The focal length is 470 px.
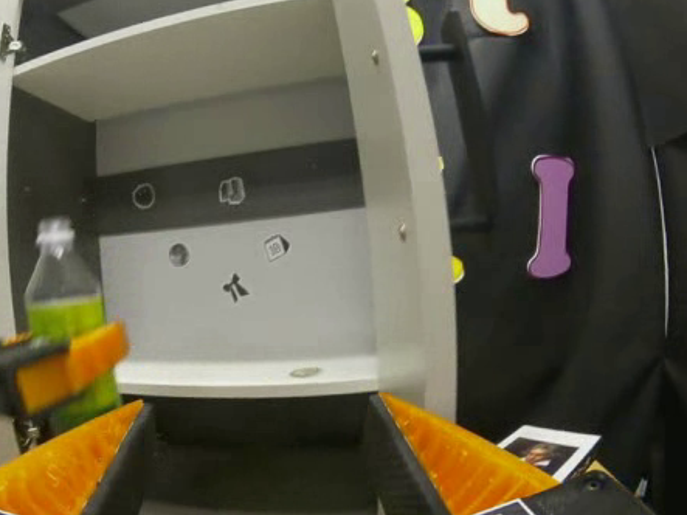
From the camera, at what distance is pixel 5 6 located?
429 millimetres

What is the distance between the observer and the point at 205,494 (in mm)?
545

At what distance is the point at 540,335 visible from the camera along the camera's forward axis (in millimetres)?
952

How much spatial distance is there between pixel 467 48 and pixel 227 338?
79.9 cm

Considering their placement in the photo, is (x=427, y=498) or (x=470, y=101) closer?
(x=427, y=498)

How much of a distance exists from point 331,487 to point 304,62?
0.68m

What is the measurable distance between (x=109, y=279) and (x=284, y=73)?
1.647ft

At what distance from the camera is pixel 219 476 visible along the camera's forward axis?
60.3 centimetres

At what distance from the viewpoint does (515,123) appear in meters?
0.91

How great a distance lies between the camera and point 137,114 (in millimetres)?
731

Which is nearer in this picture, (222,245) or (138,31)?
(138,31)

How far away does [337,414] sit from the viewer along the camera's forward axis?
0.74 m

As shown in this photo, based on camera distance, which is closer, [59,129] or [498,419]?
[59,129]

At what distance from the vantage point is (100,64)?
1.677 feet

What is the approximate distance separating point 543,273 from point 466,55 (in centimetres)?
53.6

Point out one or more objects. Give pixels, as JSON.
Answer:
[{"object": "bottle", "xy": [65, 331]}]

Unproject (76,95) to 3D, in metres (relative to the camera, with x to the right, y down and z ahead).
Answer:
(-0.395, -0.285, 0.591)

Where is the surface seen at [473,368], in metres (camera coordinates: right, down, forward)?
(0.290, 0.267, 0.957)
